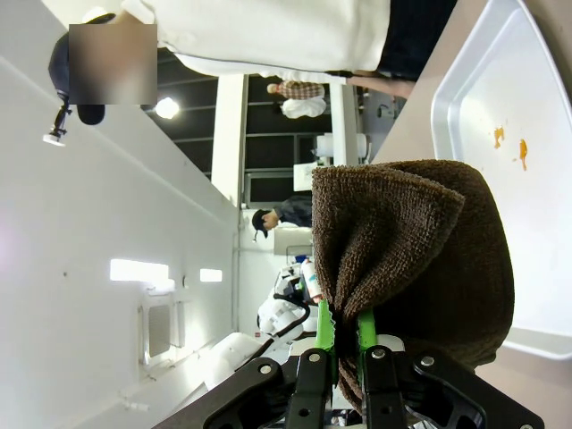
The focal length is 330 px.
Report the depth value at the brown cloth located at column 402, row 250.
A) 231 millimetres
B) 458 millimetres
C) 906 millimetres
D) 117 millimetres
D) 117 millimetres
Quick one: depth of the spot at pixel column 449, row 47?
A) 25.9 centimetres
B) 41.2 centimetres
B) 41.2 centimetres
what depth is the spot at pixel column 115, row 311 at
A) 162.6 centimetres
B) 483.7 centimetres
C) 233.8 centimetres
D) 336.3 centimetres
C) 233.8 centimetres
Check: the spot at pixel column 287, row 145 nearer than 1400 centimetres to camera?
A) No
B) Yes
B) Yes
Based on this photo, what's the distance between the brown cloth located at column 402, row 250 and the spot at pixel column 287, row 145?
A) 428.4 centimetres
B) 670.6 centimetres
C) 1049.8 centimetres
B) 670.6 centimetres
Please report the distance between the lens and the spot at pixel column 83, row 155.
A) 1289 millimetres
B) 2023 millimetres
B) 2023 millimetres
